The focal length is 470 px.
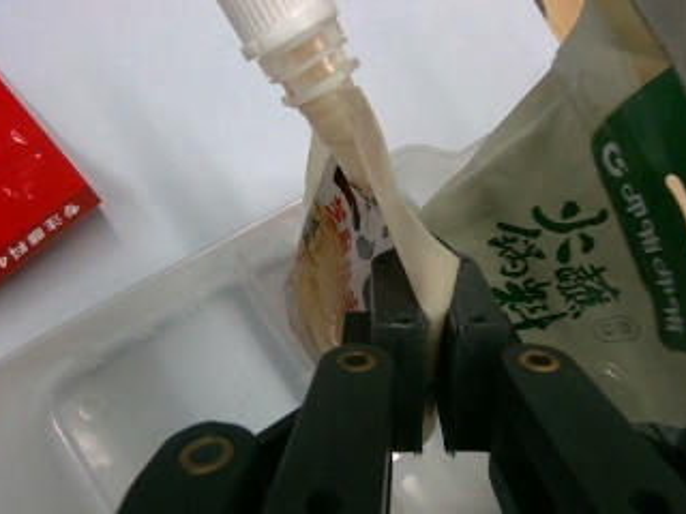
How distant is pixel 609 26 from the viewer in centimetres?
11.5

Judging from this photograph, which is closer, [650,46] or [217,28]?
[650,46]

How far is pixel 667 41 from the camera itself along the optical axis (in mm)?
1130

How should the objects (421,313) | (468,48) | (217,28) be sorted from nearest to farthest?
(421,313), (217,28), (468,48)

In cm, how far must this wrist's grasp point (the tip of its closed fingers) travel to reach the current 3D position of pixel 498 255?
8.8

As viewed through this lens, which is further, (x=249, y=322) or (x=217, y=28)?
(x=217, y=28)

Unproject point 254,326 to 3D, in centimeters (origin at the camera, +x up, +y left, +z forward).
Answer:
(-3.5, 4.5, 24.0)

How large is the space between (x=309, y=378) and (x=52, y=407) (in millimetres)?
116

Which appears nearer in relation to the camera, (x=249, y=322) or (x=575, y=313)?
(x=575, y=313)

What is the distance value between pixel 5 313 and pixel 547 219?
0.24 m

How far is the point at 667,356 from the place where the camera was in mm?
139

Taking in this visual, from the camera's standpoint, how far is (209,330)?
236 millimetres

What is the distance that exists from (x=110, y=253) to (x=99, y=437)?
8.5 cm

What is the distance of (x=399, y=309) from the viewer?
83mm

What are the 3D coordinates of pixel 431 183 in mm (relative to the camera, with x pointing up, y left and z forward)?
(35, -42, 218)

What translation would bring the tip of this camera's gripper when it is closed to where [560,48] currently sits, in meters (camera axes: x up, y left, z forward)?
(0.073, -0.051, 0.030)

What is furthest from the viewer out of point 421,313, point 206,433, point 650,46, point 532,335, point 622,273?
point 532,335

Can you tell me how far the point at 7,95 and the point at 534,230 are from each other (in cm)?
25.1

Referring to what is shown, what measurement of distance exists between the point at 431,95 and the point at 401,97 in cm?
2.0

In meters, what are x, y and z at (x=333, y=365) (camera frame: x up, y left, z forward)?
(-0.016, 0.001, 0.071)

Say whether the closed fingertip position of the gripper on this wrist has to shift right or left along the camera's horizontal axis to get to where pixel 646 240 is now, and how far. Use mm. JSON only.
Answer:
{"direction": "right", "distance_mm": 75}

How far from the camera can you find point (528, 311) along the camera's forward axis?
0.597ft

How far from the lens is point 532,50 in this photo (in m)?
0.30

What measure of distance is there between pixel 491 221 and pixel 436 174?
0.04m

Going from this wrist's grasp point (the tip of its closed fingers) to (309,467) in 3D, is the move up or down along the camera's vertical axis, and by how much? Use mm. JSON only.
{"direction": "down", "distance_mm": 17}

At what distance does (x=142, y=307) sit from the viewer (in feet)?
0.76

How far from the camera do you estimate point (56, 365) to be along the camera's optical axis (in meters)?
0.22
